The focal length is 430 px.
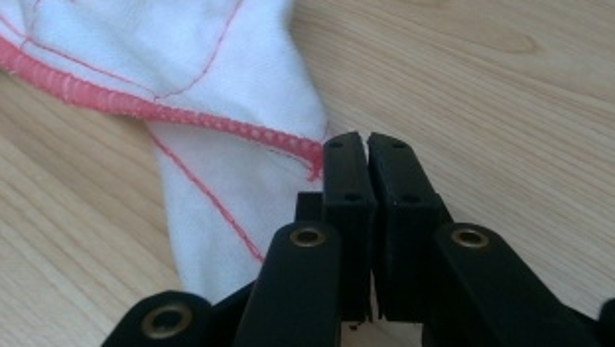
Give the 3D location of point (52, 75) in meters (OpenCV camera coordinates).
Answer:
(-0.089, -0.034, 0.149)

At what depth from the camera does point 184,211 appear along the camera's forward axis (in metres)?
0.12

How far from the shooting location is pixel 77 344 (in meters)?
0.12

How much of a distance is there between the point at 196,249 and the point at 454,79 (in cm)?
11.0

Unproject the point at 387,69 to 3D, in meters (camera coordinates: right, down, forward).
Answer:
(0.031, -0.040, 0.161)

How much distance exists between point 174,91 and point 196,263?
2.58 inches

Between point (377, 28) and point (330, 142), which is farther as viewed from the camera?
point (377, 28)

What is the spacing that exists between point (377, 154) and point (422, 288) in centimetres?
3.1

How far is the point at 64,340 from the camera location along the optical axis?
0.12 metres

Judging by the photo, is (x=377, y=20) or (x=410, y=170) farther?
(x=377, y=20)

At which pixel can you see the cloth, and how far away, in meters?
(202, 24), 0.164 meters

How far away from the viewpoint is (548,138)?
0.477 feet

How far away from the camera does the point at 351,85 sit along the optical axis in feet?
0.52

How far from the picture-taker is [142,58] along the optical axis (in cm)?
15.9

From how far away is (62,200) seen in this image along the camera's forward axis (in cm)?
13.9

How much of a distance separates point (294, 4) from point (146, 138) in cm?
8.4

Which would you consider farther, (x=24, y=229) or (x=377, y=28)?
(x=377, y=28)

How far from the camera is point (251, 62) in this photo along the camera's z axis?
148 mm
